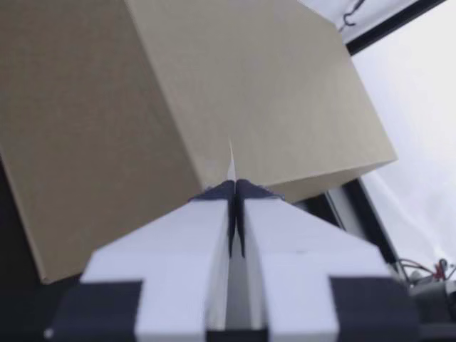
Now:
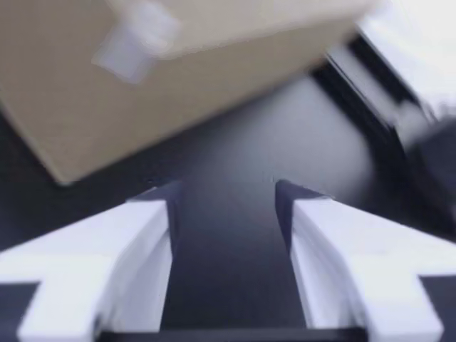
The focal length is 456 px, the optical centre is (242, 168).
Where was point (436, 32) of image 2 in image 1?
[423, 195]
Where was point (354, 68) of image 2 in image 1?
[345, 210]
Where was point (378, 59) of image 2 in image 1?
[368, 208]
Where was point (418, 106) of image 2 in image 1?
[394, 264]
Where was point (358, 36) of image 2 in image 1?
[355, 180]
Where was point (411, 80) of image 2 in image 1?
[391, 234]
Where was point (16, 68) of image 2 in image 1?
[39, 145]
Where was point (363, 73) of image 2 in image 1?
[353, 218]
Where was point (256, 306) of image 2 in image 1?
out of view
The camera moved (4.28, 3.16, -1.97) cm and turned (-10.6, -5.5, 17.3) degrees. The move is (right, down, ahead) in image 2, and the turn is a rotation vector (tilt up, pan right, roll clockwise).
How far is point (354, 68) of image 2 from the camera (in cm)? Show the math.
In image 1: (345, 210)
Lens distortion: small
Corrected for the turn = (345, 210) rotated by (10.6, 5.5, -17.3) degrees = (388, 86)
Shift in x = 388 - 354 = 34 px
Pixels from centre = 388 - 242 = 146 px
Depth = (focal length * move right - pixels from centre * move ahead) / shift = (456 * 4.28 - 146 * (-1.97)) / 34 = (1951.68 - (-287.62)) / 34 = 2239.3 / 34 = 65.9 cm
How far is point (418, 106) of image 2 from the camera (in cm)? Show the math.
In image 1: (394, 264)
Lens distortion: small
Corrected for the turn = (394, 264) rotated by (10.6, 5.5, -17.3) degrees = (451, 124)
Shift in x = 451 - 418 = 33 px
Pixels from centre = 451 - 242 = 209 px
Depth = (focal length * move right - pixels from centre * move ahead) / shift = (456 * 4.28 - 209 * (-1.97)) / 33 = (1951.68 - (-411.73)) / 33 = 2363.41 / 33 = 71.6 cm
